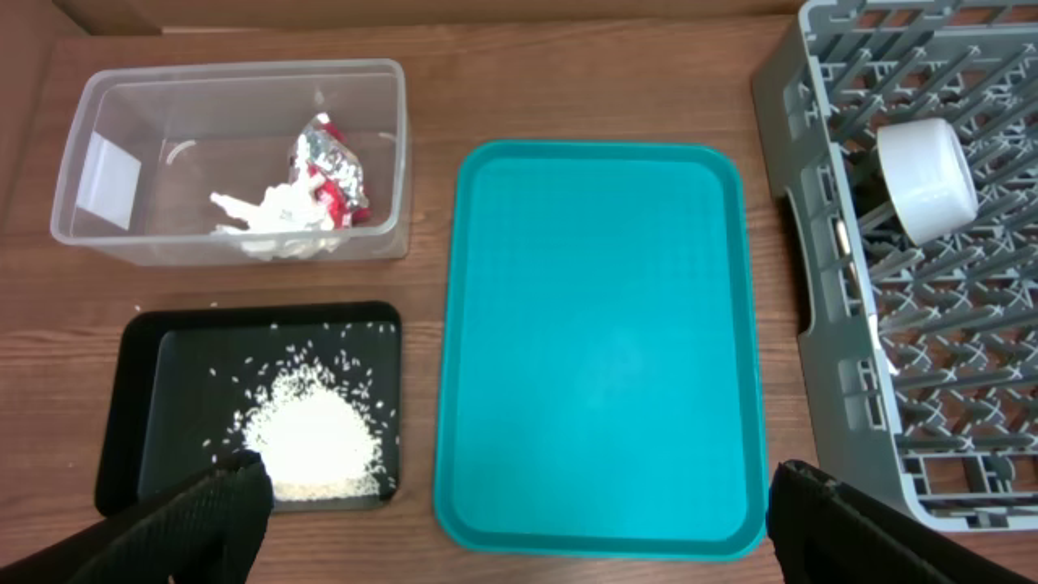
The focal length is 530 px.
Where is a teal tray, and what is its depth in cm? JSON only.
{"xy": [604, 456], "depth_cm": 49.8}
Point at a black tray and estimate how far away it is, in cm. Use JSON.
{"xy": [174, 403], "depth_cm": 52.0}
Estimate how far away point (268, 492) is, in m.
0.096
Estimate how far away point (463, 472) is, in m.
0.496
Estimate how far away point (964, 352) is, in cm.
50.7
